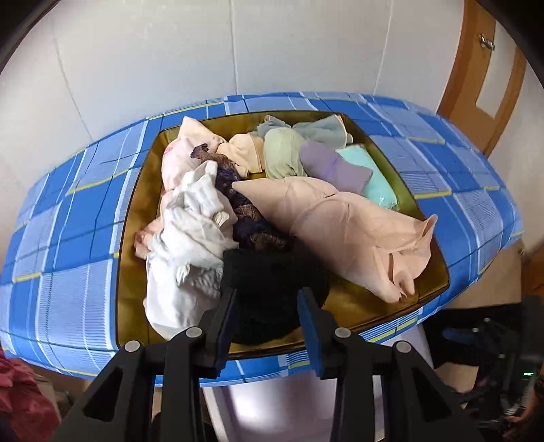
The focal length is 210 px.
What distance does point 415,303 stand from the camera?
0.425ft

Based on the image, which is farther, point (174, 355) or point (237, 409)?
point (237, 409)

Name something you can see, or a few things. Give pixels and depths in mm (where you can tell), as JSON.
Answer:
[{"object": "crumpled white cloth", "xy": [190, 245], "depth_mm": 123}, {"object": "olive-gold tray", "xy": [370, 305]}, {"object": "wooden door", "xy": [482, 85]}, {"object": "blue plaid table", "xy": [68, 238]}, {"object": "black garment", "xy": [272, 272]}, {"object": "pale pink bra", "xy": [343, 231], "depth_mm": 142}]

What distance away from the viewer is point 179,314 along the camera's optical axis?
0.115 metres

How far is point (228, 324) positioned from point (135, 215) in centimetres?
16.1

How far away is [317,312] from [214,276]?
0.071 m

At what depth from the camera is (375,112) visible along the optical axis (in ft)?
1.277

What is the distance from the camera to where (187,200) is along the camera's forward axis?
138 mm

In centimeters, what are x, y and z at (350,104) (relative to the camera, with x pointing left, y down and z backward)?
(-19.5, -31.7, -40.0)

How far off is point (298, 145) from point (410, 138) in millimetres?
332

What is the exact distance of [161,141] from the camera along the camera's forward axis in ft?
0.797

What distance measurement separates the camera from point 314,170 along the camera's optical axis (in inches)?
7.56

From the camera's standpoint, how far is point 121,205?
0.239 m

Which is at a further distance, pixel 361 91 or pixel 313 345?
pixel 361 91

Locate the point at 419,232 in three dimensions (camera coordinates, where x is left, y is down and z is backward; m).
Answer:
(-0.125, -0.003, -0.141)

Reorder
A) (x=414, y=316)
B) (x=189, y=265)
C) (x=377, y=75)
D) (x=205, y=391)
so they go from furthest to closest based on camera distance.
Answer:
(x=377, y=75), (x=205, y=391), (x=414, y=316), (x=189, y=265)

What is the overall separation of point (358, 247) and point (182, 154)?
19.9 cm

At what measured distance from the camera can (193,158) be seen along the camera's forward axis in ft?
0.660
